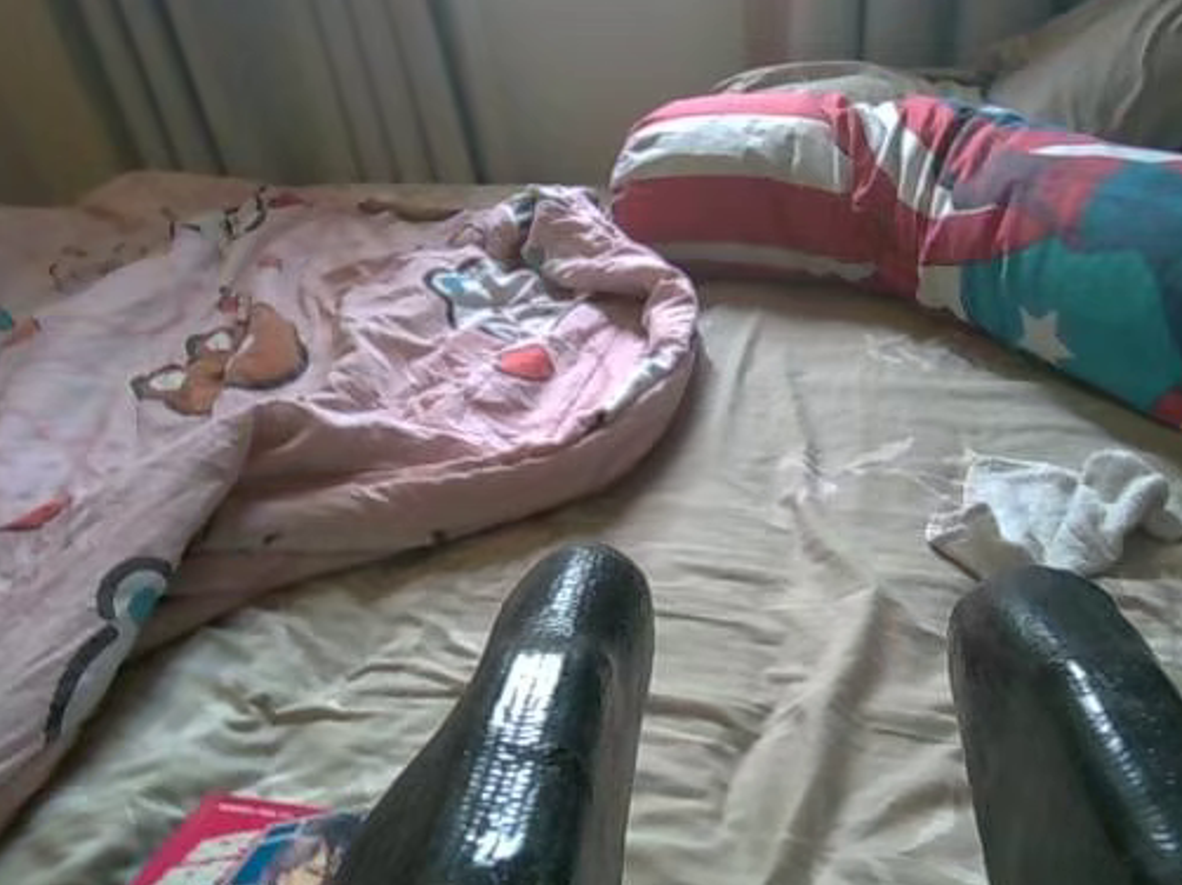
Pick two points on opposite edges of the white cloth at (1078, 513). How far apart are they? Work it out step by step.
Actual size ≈ 19.3 cm
Edge pixels: (928, 522), (1181, 508)
Size in the image = √((1181 − 928)² + (522 − 508)²) = 253 px
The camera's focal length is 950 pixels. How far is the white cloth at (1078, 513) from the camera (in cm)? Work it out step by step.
Distance = focal length × actual size ÷ size in the image = 950 × 19.3 ÷ 253 = 72.5 cm
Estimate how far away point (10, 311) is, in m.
1.090
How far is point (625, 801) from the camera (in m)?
0.086
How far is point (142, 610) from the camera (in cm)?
61.7
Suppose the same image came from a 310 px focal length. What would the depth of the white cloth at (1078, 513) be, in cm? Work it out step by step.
Distance = focal length × actual size ÷ size in the image = 310 × 19.3 ÷ 253 = 23.6 cm
